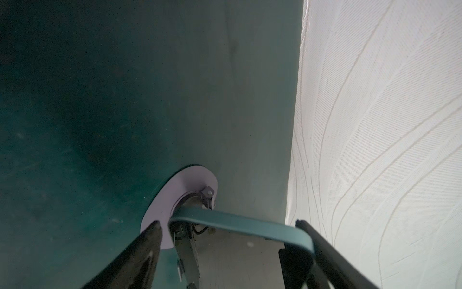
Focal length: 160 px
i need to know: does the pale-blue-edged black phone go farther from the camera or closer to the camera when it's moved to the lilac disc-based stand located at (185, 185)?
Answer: farther
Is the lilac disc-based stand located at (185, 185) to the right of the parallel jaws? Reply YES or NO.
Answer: NO
